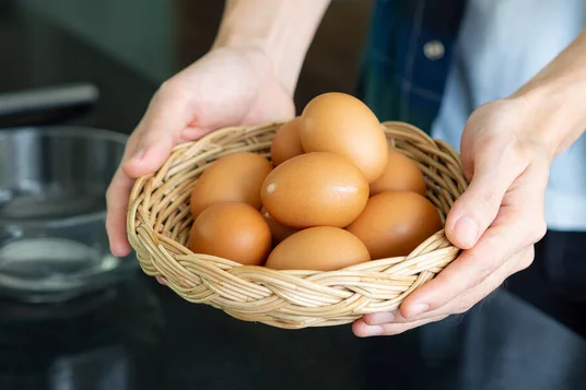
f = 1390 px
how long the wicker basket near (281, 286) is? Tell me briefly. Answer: Maybe 168 millimetres.
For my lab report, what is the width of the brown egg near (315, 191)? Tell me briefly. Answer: Looks like 40 millimetres.
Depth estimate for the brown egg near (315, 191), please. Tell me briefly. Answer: Estimated at 759 millimetres.
